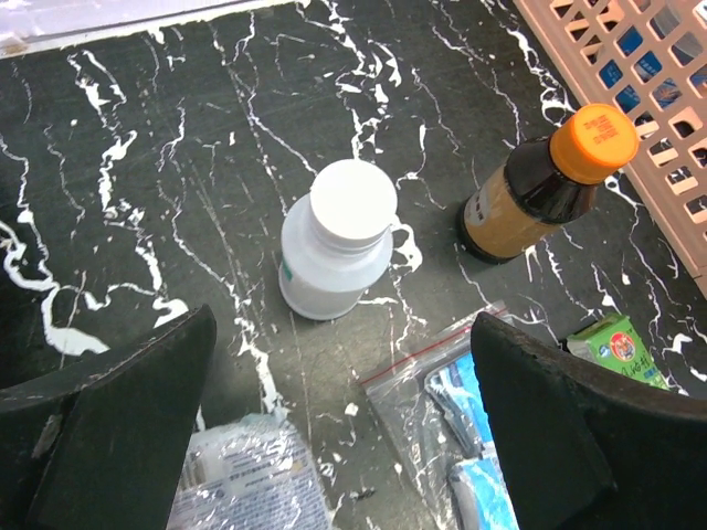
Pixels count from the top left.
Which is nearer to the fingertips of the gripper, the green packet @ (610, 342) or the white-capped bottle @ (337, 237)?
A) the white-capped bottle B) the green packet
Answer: A
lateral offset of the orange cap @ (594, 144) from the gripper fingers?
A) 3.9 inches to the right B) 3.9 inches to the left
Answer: A
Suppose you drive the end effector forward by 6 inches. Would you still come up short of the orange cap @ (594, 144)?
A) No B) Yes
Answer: A
